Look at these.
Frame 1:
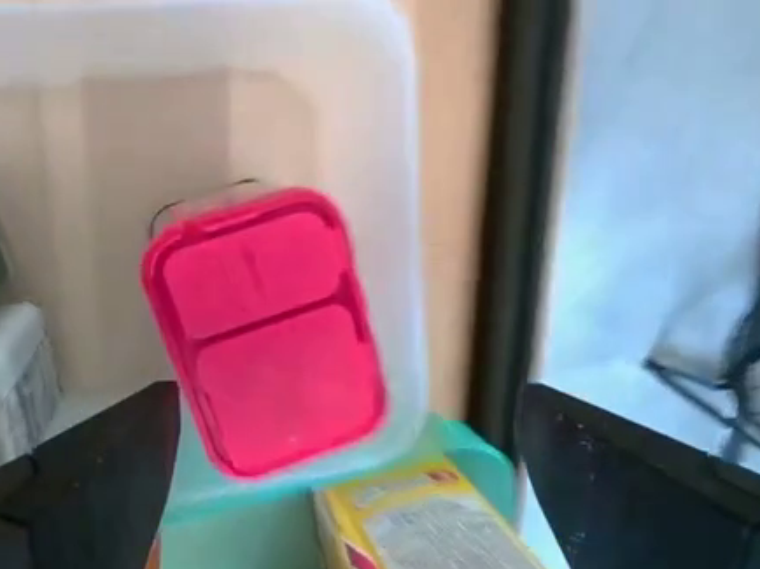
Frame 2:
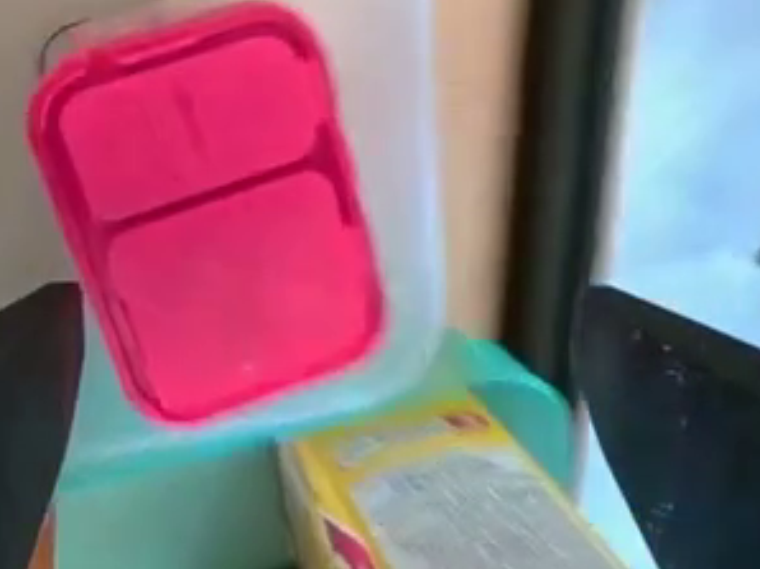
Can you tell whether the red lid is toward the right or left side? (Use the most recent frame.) left
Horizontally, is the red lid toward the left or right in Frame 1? left
